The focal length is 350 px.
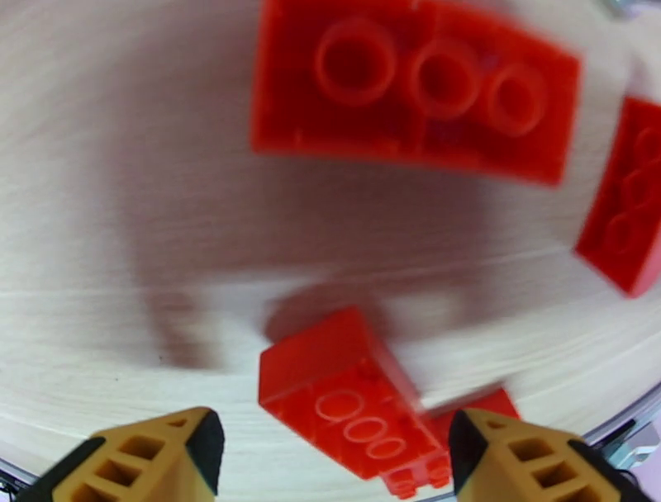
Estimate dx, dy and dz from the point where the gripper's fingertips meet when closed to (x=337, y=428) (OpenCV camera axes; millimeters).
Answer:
(-1, 0, 1)

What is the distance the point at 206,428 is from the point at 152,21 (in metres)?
0.103

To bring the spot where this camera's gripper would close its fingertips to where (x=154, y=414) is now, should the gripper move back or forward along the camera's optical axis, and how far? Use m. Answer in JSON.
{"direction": "forward", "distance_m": 0.022}

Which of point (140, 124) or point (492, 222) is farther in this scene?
point (492, 222)

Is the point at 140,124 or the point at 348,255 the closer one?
the point at 140,124

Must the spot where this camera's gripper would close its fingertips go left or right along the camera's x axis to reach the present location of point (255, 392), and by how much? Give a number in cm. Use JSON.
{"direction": "left", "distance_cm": 2.9}

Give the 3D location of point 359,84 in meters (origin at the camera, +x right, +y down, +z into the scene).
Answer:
(0.004, -0.028, 0.051)

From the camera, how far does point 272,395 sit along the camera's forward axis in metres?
0.079

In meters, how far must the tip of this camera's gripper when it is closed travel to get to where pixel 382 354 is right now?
0.025

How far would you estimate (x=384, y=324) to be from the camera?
102 mm

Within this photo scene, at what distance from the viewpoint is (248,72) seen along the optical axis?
65mm

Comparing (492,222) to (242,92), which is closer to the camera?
(242,92)

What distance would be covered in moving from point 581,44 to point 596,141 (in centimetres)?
3.3

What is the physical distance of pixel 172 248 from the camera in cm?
8.2

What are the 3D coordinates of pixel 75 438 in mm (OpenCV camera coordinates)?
(-136, 95, 121)

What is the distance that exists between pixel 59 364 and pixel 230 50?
0.126m

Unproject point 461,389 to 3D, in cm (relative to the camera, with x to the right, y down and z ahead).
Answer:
(5.2, 5.2, 12.5)

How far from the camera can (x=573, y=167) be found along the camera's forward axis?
0.085 m

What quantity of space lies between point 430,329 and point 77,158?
114 millimetres

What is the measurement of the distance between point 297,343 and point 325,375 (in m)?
0.017

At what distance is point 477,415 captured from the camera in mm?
82

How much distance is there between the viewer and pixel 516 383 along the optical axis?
0.132 m

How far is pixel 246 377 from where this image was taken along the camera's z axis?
10.6 cm

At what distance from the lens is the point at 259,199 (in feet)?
0.261

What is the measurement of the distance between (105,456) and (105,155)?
0.233 ft
